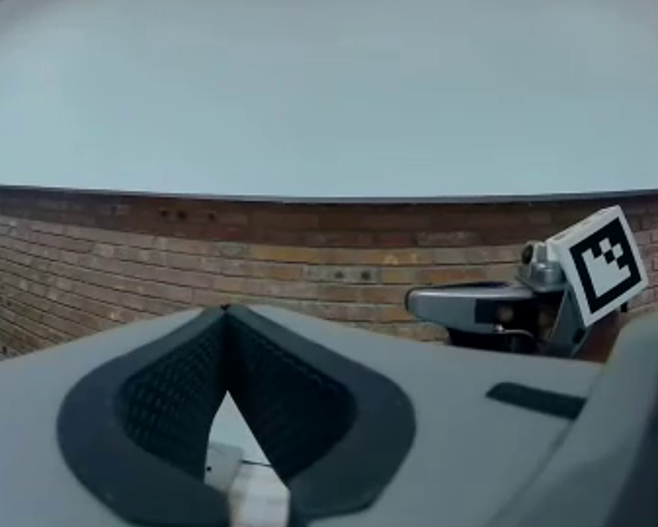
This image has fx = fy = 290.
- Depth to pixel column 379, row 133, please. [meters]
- ~0.918 meters.
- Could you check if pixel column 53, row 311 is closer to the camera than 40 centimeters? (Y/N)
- N.
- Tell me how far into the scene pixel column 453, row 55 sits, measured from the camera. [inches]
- ~37.2 inches.
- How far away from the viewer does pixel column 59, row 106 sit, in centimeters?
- ~83.4 centimeters.
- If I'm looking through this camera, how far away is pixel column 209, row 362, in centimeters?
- ~10.2 centimeters.
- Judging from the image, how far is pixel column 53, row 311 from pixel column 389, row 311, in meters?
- ~1.340 meters.
